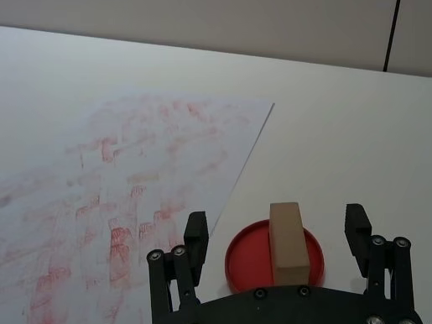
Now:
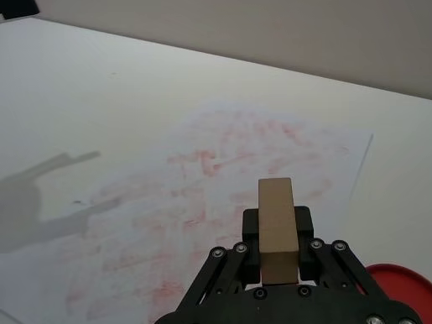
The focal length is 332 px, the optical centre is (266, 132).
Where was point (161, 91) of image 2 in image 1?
[65, 84]
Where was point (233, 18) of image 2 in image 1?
[137, 1]
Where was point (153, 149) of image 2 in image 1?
[52, 143]
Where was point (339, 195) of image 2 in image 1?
[234, 165]
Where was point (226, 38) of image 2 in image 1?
[134, 22]
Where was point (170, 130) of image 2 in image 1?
[71, 122]
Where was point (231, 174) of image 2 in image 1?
[130, 157]
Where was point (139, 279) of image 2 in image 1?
[24, 270]
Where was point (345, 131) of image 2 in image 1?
[247, 103]
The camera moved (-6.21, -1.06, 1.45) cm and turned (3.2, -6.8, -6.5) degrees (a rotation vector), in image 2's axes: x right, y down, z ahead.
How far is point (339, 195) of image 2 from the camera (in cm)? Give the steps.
Same point in image 1: (234, 165)
Lens distortion: small
Without the rotation = (234, 165) rotated by (-3.2, 6.8, 6.5) degrees = (269, 182)
Parallax in x = 269 − 339 = -70 px
Pixels from centre = 269 − 266 = 3 px
Depth = (focal length × move right − pixels from centre × move ahead) ÷ parallax = (332 × (-6.21) − 3 × 1.45) ÷ (-70) = (-2061.72 − 4.35) ÷ (-70) = -2066.07 ÷ (-70) = 29.5 cm
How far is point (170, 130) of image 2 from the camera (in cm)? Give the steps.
Same point in image 1: (71, 122)
Lens distortion: small
Without the rotation = (71, 122) rotated by (-3.2, 6.8, 6.5) degrees = (122, 122)
Parallax in x = 122 − 170 = -48 px
Pixels from centre = 122 − 266 = -144 px
Depth = (focal length × move right − pixels from centre × move ahead) ÷ parallax = (332 × (-6.21) − (-144) × 1.45) ÷ (-48) = (-2061.72 − (-208.8)) ÷ (-48) = -1852.92 ÷ (-48) = 38.6 cm
